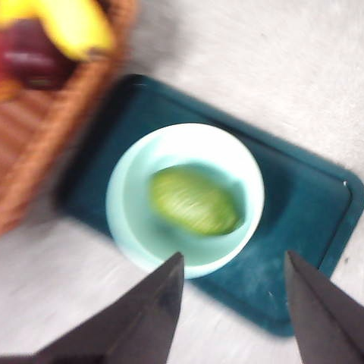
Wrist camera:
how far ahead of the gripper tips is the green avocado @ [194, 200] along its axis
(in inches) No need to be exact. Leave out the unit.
6

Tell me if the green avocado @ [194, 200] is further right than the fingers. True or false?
false

